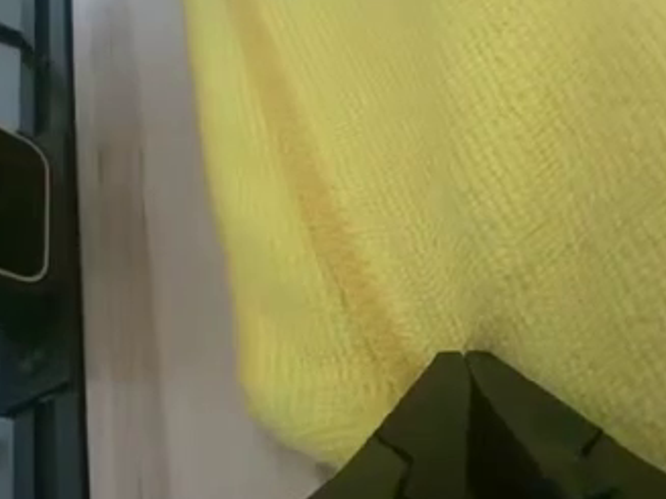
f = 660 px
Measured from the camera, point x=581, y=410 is 9.3 centimetres away.
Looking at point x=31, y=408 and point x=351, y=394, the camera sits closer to point x=351, y=394.
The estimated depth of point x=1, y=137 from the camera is 16.6 centimetres.
